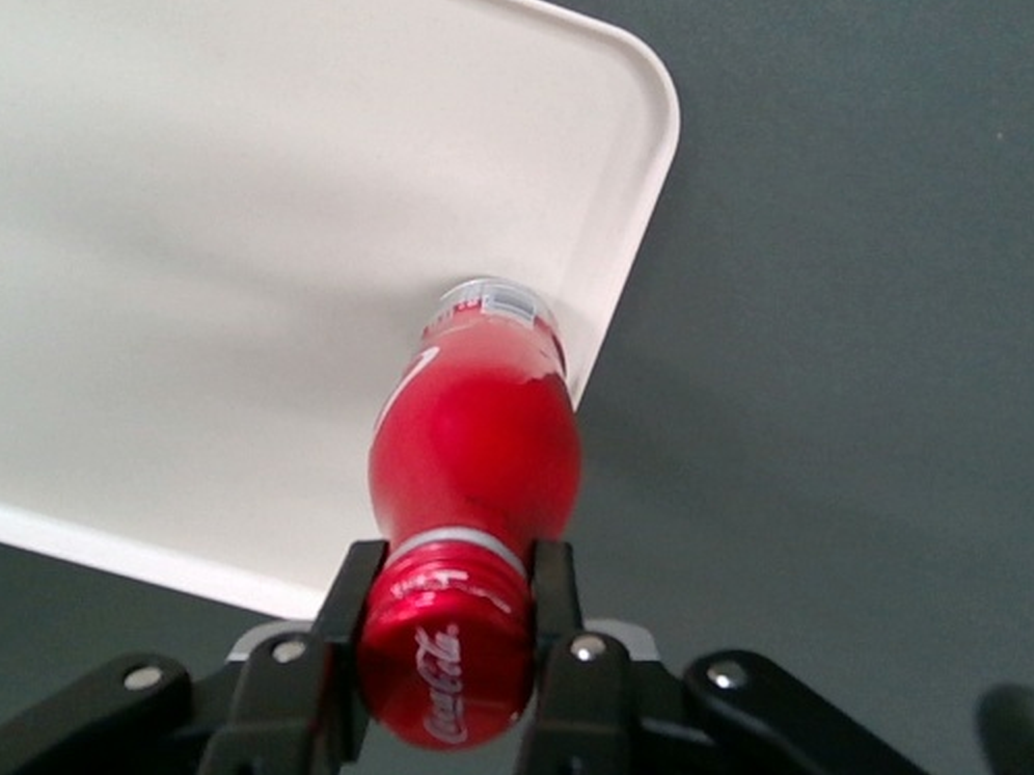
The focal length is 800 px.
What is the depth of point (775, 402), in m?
0.324
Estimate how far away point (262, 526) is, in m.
0.337
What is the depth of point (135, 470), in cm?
32.8
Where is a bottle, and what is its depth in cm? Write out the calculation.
Pixel: (474, 453)
Opposite edges: (369, 492), (560, 535)
Apparent span = sqrt((560 - 369)^2 + (535 - 492)^2) = 196 px
Actual span: about 4.1 cm
Depth = focal length * actual span / apparent span = 800 * 4.1 / 196 = 16.7 cm
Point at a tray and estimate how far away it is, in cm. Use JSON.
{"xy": [173, 144], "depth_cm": 29.0}
